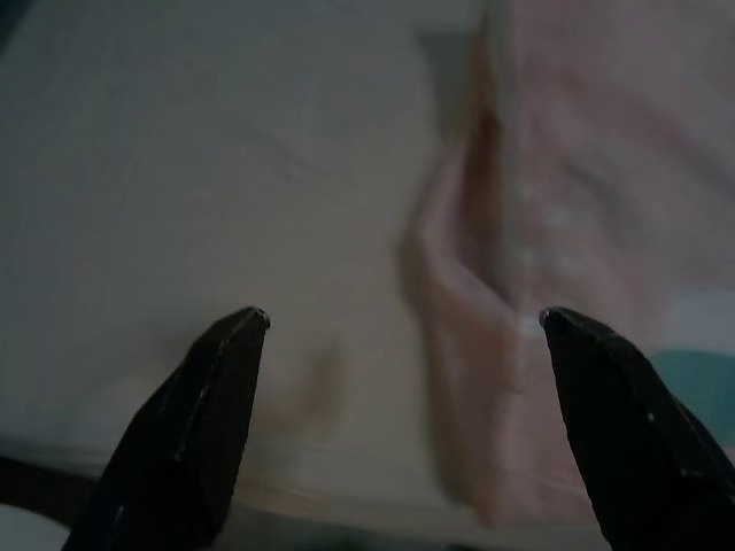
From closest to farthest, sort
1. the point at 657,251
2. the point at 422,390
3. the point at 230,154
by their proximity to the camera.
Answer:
the point at 657,251
the point at 422,390
the point at 230,154

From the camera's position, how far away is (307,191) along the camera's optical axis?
0.44 m

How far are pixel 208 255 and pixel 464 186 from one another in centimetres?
23.2

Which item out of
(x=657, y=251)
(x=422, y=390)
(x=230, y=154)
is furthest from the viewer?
(x=230, y=154)

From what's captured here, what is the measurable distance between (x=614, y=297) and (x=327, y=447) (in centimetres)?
21.0

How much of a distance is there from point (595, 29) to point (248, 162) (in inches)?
12.43

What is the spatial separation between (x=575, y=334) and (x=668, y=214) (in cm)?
18.8

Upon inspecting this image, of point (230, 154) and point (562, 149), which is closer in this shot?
point (562, 149)

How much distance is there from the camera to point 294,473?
330 millimetres

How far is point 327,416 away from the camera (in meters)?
0.34

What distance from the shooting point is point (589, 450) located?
0.09m

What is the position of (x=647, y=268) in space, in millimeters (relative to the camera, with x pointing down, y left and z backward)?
(-3, -139, -238)

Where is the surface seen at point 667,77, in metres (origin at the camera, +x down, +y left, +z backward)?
(-0.112, -0.168, -0.268)

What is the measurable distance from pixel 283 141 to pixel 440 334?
0.26m

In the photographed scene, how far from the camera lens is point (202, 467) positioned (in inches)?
2.78

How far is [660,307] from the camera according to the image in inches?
9.04

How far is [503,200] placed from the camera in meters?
0.34

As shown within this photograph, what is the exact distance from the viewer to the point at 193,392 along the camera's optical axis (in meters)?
0.07

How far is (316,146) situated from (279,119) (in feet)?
0.19

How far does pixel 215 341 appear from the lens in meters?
0.09

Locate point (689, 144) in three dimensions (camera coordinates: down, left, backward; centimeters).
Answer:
(-6.9, -17.0, -25.1)

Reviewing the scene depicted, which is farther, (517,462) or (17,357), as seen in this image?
(17,357)
